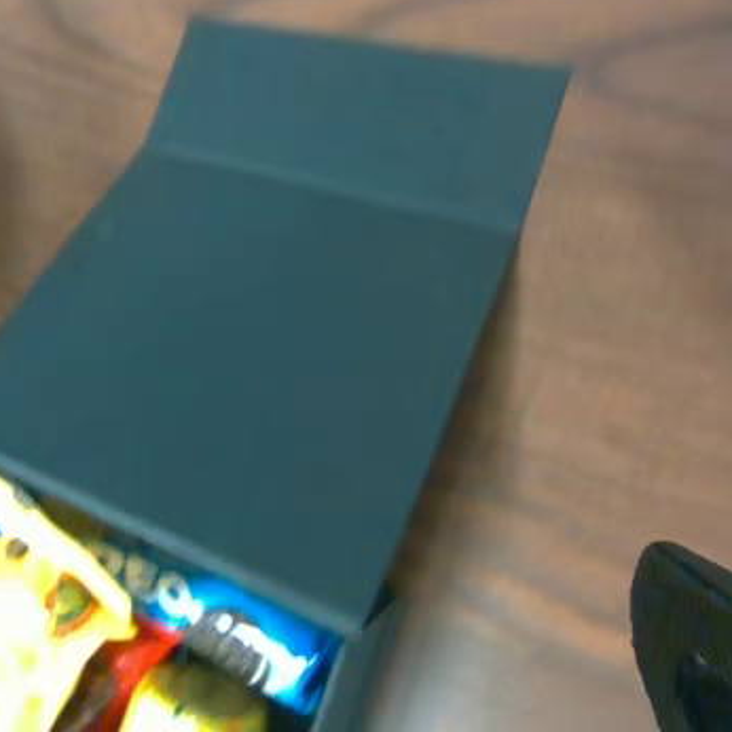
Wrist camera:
(1) Which side would I find the lid at pixel x=206, y=390 on relative to my fingers, left or right? Answer in JSON.
Solution: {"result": "left"}
(2) How far to go forward till I'm level with the lid at pixel x=206, y=390? (in m) Answer in JSON.
Solution: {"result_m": 0.173}
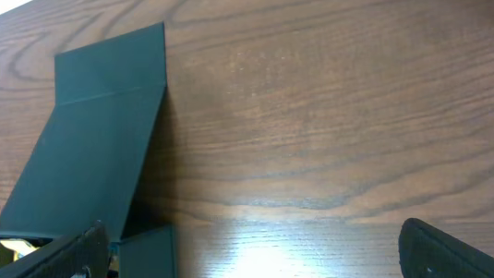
(3) Which side would I find the lid at pixel x=74, y=188 on relative to my fingers, left or right? Answer in JSON.
Solution: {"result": "left"}
(4) How far to go forward till I'm level with the lid at pixel x=74, y=188? (in m) Answer in JSON.
Solution: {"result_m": 0.203}
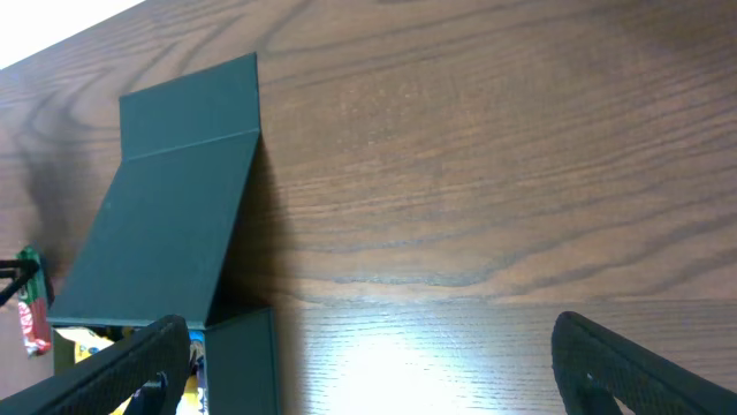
(5) Which side would I find the lid at pixel x=144, y=276 on relative to my fingers, left or right? Answer in JSON.
Solution: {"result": "left"}
(6) How far to go forward till I'm level with the lid at pixel x=144, y=276? (in m) Answer in JSON.
Solution: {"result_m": 0.197}
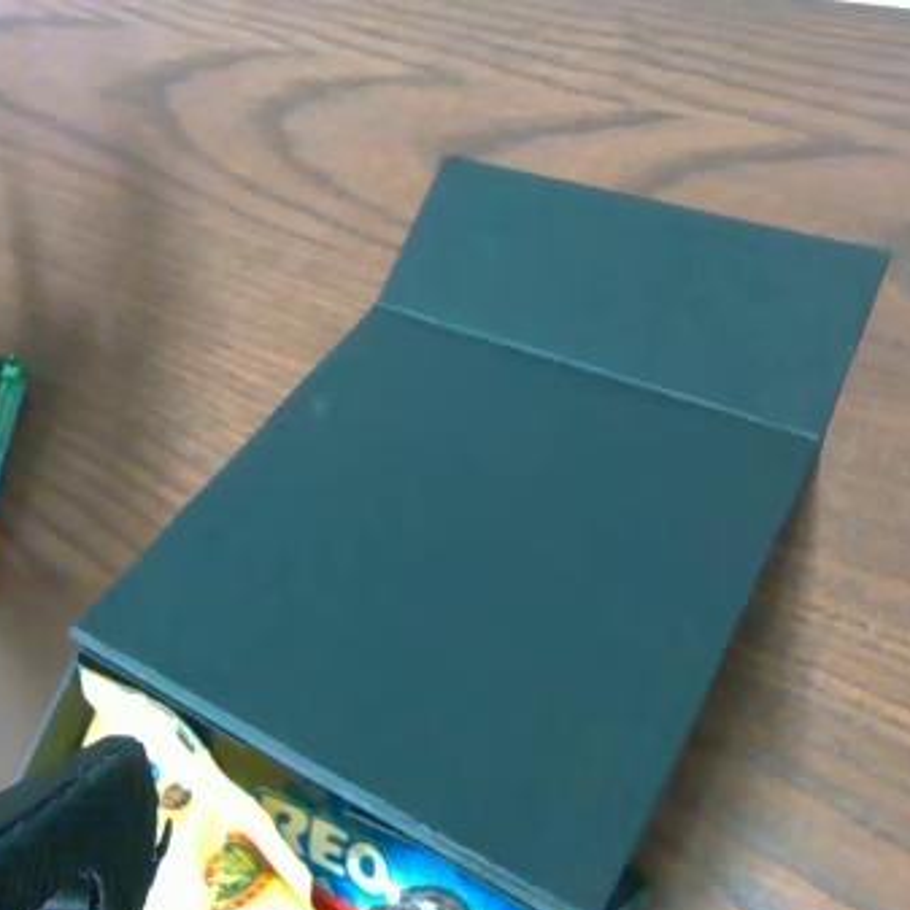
(7) Which side would I find the lid at pixel x=433, y=598 on relative to my fingers, left or right? Answer in JSON.
Solution: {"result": "left"}
(8) How far to go forward till I'm level with the lid at pixel x=433, y=598? (in m) Answer in JSON.
Solution: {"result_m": 0.177}
